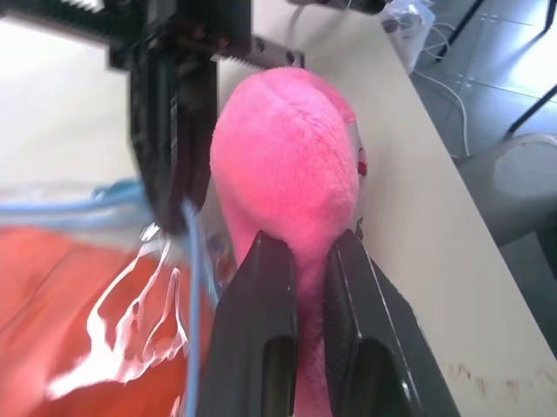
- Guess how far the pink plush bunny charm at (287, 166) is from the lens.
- 7.4 cm.
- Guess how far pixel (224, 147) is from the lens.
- 8.7 cm.
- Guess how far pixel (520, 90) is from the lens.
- 111.0 cm.
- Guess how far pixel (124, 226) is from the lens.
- 17.5 cm.
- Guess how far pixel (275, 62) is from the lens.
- 17.9 cm.
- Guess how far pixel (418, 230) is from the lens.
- 16.5 cm.
